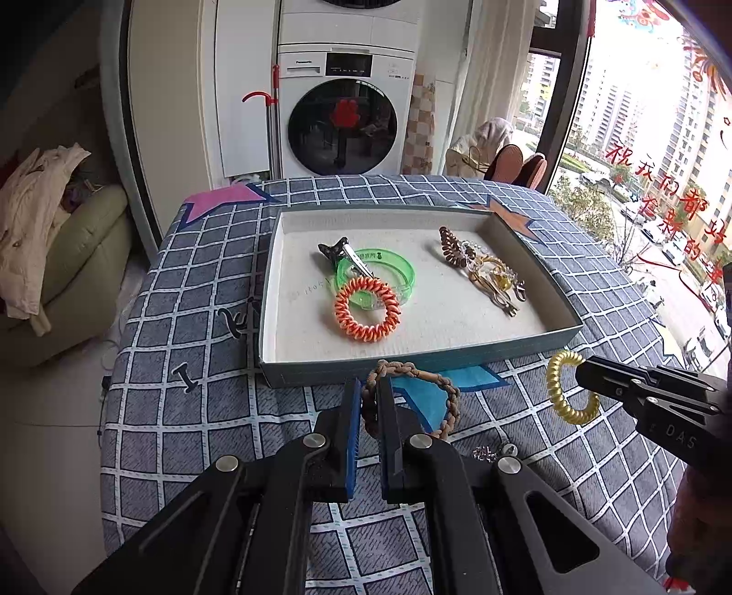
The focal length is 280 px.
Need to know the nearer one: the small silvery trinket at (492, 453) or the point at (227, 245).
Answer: The small silvery trinket at (492, 453).
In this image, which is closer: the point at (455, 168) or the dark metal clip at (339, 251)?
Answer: The dark metal clip at (339, 251).
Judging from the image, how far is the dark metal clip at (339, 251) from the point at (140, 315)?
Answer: 22.5cm.
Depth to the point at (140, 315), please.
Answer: 22.4cm.
